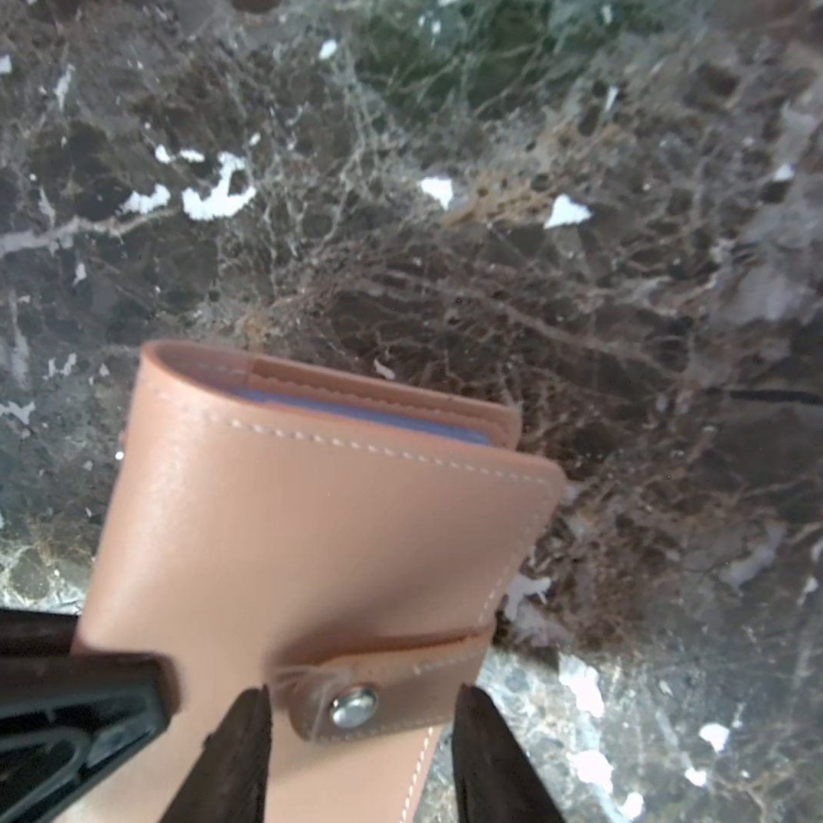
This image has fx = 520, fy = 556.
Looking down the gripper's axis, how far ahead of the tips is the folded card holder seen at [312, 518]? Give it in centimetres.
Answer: Something like 0.6 centimetres.
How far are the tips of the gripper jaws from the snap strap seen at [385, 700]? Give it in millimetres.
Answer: 7 millimetres away.
